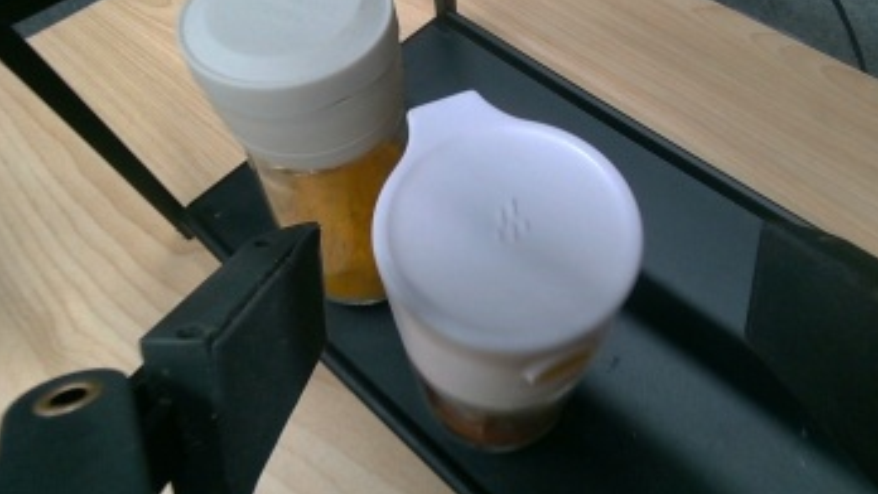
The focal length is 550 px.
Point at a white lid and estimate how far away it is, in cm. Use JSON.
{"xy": [288, 28], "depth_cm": 13.8}
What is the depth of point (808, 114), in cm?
32.5
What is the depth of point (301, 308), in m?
0.09
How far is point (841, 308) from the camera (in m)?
0.07
